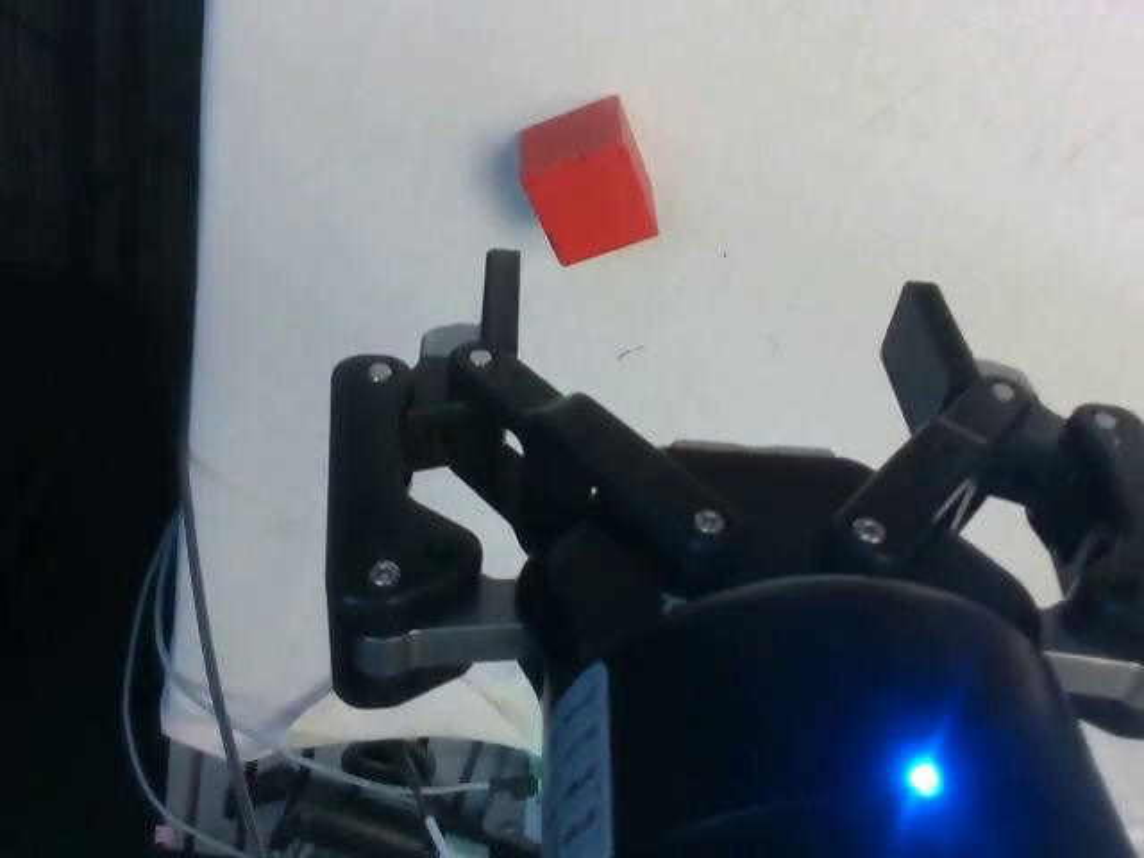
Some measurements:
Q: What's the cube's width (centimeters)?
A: Around 5.3 centimeters.
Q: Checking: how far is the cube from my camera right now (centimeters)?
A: Around 47.4 centimeters.
